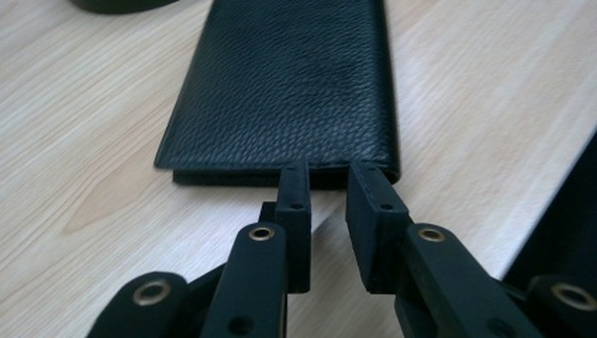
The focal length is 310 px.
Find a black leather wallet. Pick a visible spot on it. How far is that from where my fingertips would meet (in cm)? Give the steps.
Where the fingertips would meet: pixel (324, 189), depth ≈ 11.4 cm
Black leather wallet: pixel (286, 96), depth ≈ 12.1 cm
Ahead = object depth − fingertip depth = 12.1 − 11.4 = 0.7 cm
Right of the fingertips ≈ -1.4 cm
Down from the fingertips ≈ -3.6 cm
Total distance = √(ahead² + right² + down²) = √(0.7² + (-1.4)² + (-3.6)²) = 3.9 cm
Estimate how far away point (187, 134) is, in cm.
11.9
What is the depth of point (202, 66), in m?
0.144
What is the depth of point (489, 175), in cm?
11.8
